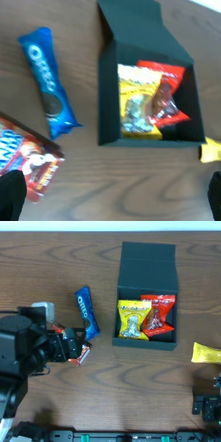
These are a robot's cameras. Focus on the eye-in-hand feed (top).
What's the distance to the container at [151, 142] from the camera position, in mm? The container at [151, 142] sits about 343 mm away.
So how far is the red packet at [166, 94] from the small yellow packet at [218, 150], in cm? Estimated: 21.2 cm.
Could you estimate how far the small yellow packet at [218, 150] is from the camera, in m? Close to 0.477 m.
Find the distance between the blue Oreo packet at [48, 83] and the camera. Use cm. I'd say 31.0 cm.
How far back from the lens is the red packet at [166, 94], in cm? About 40.3 cm.
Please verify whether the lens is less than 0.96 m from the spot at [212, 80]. yep
